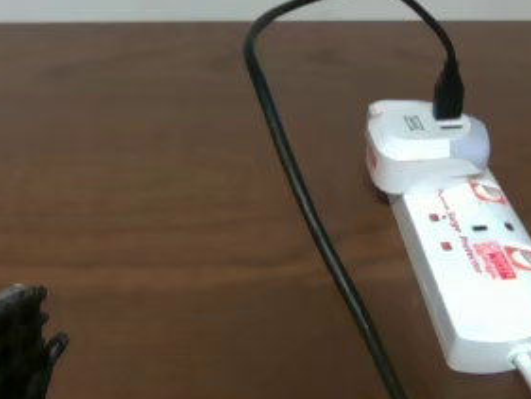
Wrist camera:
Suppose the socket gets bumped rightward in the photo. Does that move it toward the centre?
No
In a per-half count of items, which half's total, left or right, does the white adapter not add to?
Left
